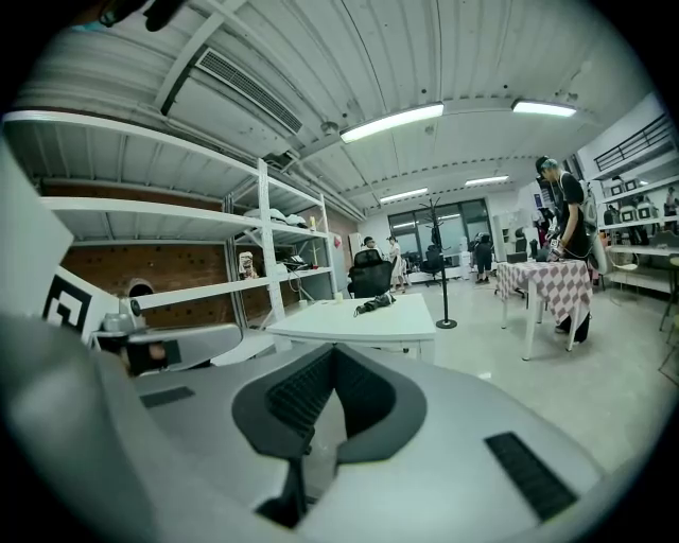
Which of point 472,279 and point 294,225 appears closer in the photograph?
point 294,225

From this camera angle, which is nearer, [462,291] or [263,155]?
[263,155]

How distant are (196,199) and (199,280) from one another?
0.75 m

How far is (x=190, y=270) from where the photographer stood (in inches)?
42.37

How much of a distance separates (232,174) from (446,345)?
264.6cm

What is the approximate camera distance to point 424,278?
4.83 metres

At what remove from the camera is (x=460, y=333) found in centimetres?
162.7

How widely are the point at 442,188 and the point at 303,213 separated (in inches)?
167.93

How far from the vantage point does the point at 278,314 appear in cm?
112.7

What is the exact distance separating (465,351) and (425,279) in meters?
3.87

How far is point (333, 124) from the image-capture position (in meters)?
1.38

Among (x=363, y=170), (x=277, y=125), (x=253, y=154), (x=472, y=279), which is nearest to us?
(x=277, y=125)

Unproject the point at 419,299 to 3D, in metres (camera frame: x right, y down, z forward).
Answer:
(0.487, 0.194, 0.903)

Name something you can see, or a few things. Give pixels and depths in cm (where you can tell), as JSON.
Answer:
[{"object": "black coat stand", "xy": [440, 265]}, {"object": "folded umbrella", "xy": [375, 302], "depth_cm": 86.7}, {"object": "person", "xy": [562, 212]}]

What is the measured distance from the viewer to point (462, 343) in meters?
1.44

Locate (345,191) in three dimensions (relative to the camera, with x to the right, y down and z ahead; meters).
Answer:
(0.159, -2.003, 3.966)

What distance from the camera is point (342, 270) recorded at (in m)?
2.44

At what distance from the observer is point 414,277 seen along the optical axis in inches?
195.89
